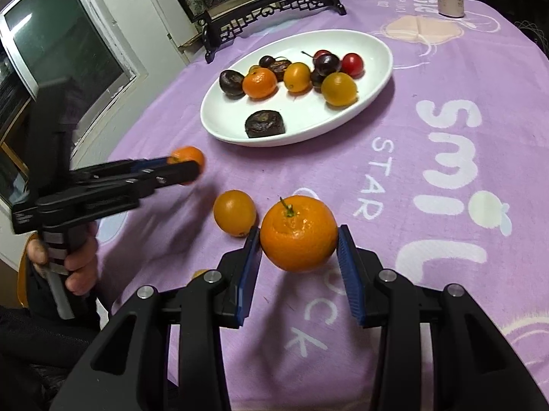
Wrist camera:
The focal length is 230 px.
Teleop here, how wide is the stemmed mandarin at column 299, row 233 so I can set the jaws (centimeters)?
My estimate is 3.9 cm.

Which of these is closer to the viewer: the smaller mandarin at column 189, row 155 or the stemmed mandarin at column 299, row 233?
The closer one is the stemmed mandarin.

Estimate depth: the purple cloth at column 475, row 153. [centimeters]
Approximately 16.3 cm.

